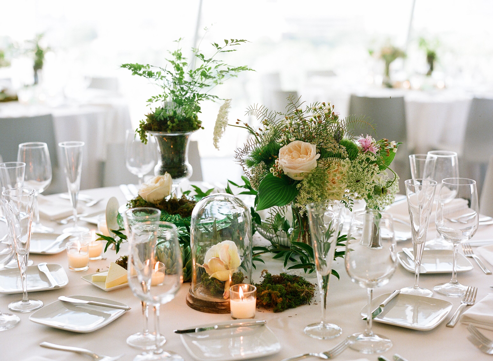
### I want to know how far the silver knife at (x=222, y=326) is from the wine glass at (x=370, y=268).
About 25.0 cm apart.

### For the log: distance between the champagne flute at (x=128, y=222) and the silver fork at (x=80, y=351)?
About 20.5 cm apart.

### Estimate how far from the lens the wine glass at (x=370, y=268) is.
I'd estimate 110.7 cm.

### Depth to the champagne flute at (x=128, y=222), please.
114.1 cm or so.

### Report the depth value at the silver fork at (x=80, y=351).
That's 111.3 cm.

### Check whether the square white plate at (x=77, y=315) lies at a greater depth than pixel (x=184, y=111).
No.

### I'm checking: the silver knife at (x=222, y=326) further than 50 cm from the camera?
Yes.

